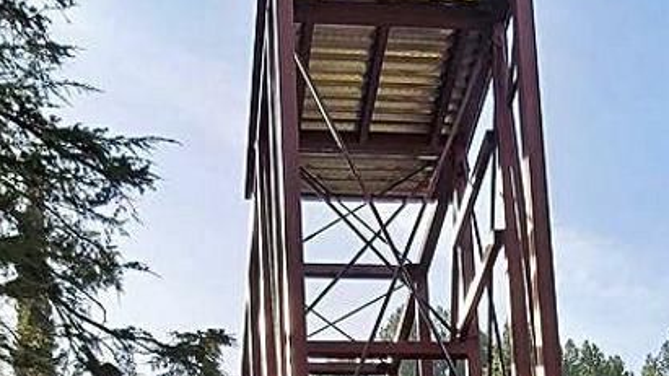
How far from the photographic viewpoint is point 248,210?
376 inches

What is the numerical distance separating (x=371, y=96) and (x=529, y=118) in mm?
1775

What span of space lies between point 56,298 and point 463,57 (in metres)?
4.27

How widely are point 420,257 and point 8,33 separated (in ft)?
13.8

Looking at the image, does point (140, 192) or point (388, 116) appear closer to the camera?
point (388, 116)

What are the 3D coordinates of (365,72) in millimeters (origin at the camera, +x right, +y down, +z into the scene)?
(169, -631, 7898)

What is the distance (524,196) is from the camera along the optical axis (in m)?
6.59

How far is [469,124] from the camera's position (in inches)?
319

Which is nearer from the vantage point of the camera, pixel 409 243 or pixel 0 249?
pixel 409 243

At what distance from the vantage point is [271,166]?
720 cm

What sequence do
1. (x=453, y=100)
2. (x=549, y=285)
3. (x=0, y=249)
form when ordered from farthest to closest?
(x=0, y=249) > (x=453, y=100) > (x=549, y=285)

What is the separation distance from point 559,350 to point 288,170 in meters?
1.43

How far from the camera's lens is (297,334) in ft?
20.6

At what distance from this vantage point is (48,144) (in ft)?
36.5

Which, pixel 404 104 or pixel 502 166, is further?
pixel 404 104

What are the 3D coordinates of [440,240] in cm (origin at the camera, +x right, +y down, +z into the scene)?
(65, 32, 888)

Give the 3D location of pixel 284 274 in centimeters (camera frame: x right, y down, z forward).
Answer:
(-22, 38, 641)

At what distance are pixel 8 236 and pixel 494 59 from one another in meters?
4.73

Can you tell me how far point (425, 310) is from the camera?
7667mm

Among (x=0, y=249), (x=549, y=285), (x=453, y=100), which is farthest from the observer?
(x=0, y=249)

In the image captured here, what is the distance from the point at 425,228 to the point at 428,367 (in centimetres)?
84

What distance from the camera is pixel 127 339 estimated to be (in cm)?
1107

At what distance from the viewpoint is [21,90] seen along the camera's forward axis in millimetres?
10960
